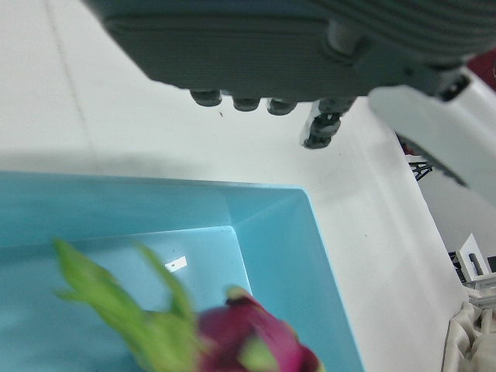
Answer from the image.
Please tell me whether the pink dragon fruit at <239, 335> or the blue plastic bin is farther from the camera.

The blue plastic bin.

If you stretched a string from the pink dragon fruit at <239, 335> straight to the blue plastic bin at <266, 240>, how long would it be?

168 mm.

